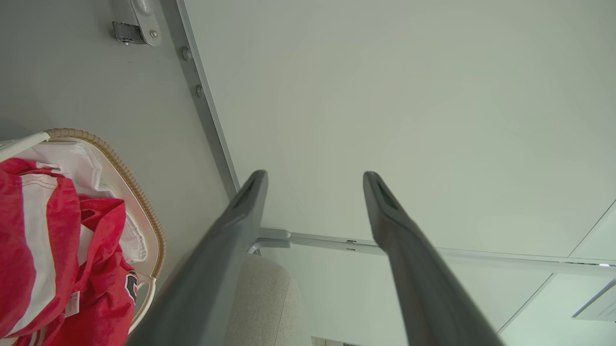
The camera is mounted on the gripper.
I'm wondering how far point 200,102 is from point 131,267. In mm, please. 505 millimetres
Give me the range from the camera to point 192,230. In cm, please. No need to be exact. 71 centimetres
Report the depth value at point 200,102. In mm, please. 719 millimetres
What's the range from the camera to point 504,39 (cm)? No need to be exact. 43 centimetres
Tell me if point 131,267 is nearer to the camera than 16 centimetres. no
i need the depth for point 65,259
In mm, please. 273 millimetres
